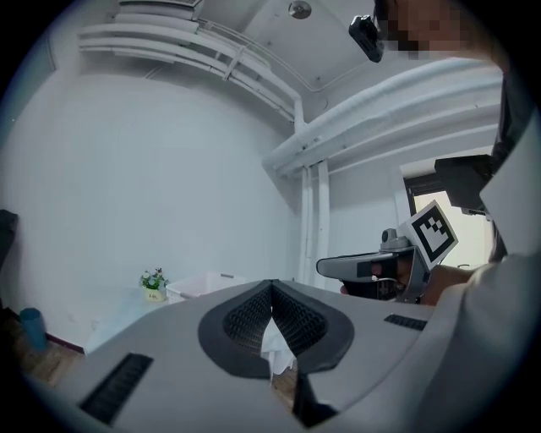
Q1. Estimate how far from the lens point (x=330, y=161) is.
[a] 121.5 cm [b] 28.4 cm [c] 251.3 cm [d] 58.7 cm
A1. a

Q2. How far is point (x=302, y=156) from point (x=330, y=161)?
[a] 32.6 cm [b] 49.9 cm [c] 21.3 cm
A2. a

Q3. Which has the lower depth value, point (x=285, y=128) or point (x=172, y=146)?
[a] point (x=285, y=128) [b] point (x=172, y=146)
A3. b

Q4. For point (x=302, y=156) and point (x=191, y=225), how much farther from the camera is the first?
[a] 64.9 cm [b] 29.5 cm [c] 142.7 cm [d] 13.4 cm
A4. b

Q5. Estimate how far from the lens point (x=215, y=147) is.
[a] 380.0 cm [b] 199.3 cm [c] 54.8 cm [d] 104.5 cm
A5. d

Q6. What distance is there between point (x=191, y=225) and point (x=172, y=146)?
[a] 128.6 cm [b] 67.2 cm
A6. b

Q7. What depth does the camera see point (x=237, y=257) at?
[a] 104.9 cm [b] 55.1 cm
A7. a

